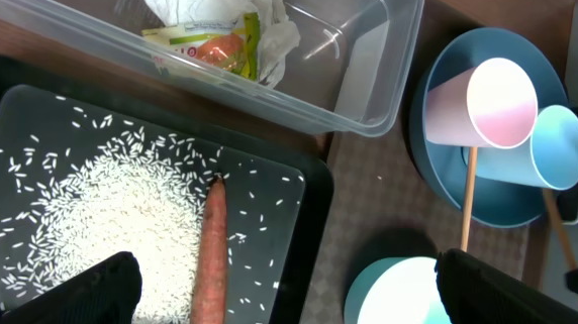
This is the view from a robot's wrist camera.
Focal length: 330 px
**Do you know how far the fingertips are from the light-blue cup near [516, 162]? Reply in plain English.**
The light-blue cup near [516, 162] lies roughly 11.7 inches from the fingertips.

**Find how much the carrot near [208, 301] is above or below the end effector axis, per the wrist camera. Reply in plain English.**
In gripper coordinates, the vertical delta from the gripper's pointing axis to the carrot near [208, 301] is 5.6 inches down.

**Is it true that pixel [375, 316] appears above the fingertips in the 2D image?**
Nope.

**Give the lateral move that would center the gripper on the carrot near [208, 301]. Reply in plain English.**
The horizontal offset in the image from the tool tip to the carrot near [208, 301] is 2.3 inches left.

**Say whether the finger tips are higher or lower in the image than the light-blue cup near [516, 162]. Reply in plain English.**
The finger tips are lower in the image.

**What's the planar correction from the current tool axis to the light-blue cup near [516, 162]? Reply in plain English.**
In the end effector's frame, pointing the fingers straight at the light-blue cup near [516, 162] calls for a shift of 8.4 inches right and 2.7 inches down.

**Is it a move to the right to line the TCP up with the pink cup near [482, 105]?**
Yep.

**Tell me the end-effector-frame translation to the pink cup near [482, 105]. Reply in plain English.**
The fingertips will meet the pink cup near [482, 105] after a gripper-frame move of 7.2 inches right, 0.9 inches down and 8.7 inches forward.

